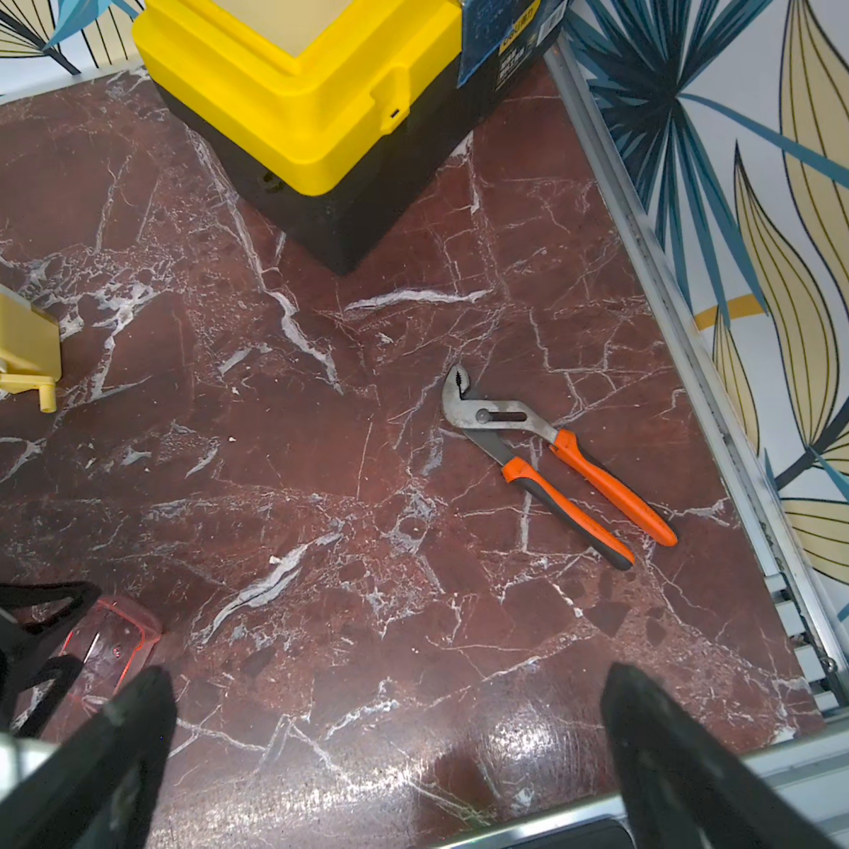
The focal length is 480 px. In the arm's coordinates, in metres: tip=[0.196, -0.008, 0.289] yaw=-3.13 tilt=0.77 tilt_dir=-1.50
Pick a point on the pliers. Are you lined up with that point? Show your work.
Pliers: at (480, 417)
Where the gripper would land if lowered straight down: (408, 610)
Gap right in the picture ≈ 0.058 m
Gap up in the picture ≈ 0.137 m
Picture right, in the arm's axes = (cos(yaw), sin(yaw)) = (cos(-3.13), sin(-3.13)) = (-1.000, -0.012)
Picture up, in the arm's axes = (-sin(yaw), cos(yaw)) = (0.012, -1.000)
Move = gap right × picture right + gap up × picture up = 0.058 × (-1.000, -0.012) + 0.137 × (0.012, -1.000) = (-0.056, -0.138) m
Target = tip + move = (0.196, -0.008) + (-0.056, -0.138) = (0.140, -0.146) m
Length of the move = √((-0.056)² + (-0.138)²) = 0.149 m
Lined up (within 0.02 m)? 0.149 ≥ 0.02, so no
